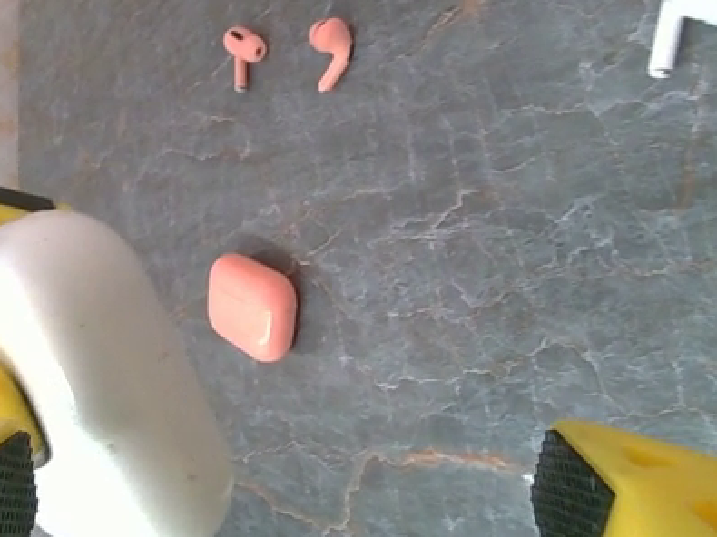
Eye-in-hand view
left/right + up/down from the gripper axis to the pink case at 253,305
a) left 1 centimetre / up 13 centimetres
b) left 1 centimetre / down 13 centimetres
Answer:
b
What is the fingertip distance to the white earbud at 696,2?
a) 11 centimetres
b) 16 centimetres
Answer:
b
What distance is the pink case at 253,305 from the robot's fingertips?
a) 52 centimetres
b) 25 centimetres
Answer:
b
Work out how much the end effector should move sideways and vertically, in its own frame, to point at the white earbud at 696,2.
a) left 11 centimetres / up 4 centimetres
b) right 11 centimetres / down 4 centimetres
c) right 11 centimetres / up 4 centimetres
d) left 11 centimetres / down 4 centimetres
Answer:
c
